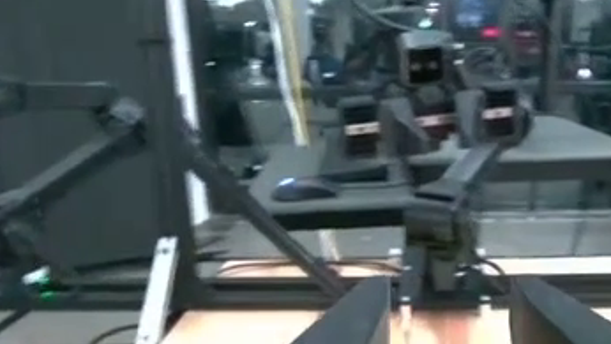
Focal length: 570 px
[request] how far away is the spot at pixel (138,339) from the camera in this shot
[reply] approx. 74.6 cm
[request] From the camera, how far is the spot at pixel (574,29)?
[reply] approx. 357.6 cm
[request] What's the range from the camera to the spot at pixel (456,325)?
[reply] approx. 68.9 cm
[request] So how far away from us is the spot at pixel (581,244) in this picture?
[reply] approx. 289.2 cm
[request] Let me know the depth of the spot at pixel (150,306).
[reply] approx. 77.0 cm
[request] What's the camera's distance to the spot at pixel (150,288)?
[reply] approx. 78.6 cm
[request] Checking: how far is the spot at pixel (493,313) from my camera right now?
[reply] approx. 70.9 cm
